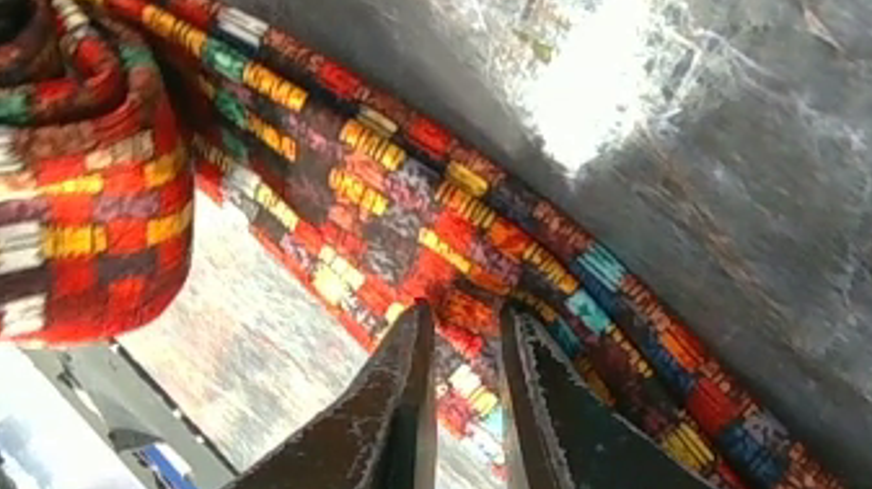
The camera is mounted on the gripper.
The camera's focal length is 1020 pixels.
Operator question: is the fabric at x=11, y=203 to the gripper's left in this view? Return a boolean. True
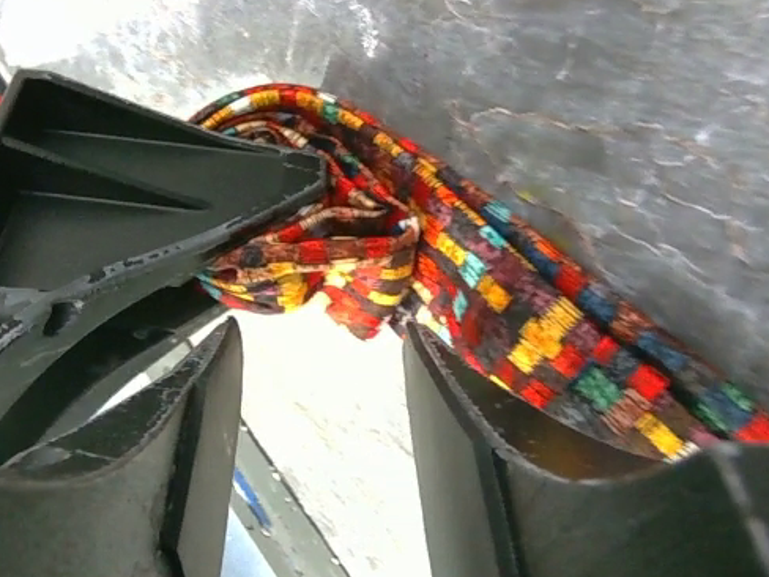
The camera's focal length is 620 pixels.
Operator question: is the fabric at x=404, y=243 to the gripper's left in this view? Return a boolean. False
